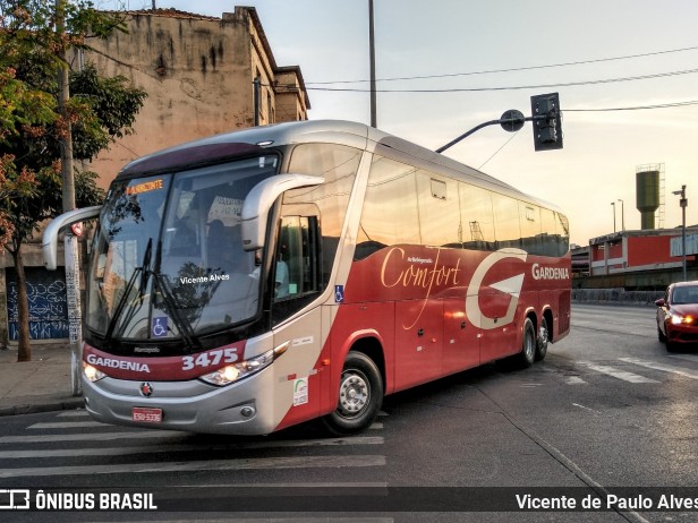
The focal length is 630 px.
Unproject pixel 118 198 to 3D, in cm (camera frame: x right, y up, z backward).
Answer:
(-250, 68, -685)

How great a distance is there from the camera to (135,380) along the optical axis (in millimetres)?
6008

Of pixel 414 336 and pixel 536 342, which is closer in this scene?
pixel 414 336

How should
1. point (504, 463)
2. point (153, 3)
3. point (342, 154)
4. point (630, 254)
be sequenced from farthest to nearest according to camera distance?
point (630, 254) > point (153, 3) > point (342, 154) > point (504, 463)

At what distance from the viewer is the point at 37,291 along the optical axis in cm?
1891

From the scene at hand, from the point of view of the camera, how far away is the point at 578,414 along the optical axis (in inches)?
316

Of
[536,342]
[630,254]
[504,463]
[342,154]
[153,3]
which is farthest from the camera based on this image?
[630,254]

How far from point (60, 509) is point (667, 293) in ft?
50.3

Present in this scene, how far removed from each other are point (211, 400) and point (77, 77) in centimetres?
1211

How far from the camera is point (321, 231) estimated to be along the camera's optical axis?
6640 millimetres

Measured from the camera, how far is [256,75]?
2415 centimetres

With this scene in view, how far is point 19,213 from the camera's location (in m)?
14.5

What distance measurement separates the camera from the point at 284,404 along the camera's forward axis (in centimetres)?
601

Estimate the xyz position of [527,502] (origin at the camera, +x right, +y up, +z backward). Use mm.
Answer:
(1377, -1858, -4877)

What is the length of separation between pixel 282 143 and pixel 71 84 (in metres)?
10.9

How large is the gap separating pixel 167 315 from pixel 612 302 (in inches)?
1757

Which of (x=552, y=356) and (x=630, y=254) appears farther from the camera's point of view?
(x=630, y=254)

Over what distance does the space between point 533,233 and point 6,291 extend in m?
15.1

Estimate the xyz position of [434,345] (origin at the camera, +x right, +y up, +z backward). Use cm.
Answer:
(121, -120, -896)

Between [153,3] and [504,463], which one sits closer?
[504,463]

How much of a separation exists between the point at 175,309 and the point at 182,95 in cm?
1858

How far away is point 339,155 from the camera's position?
23.3 feet

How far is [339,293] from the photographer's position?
6.87 m
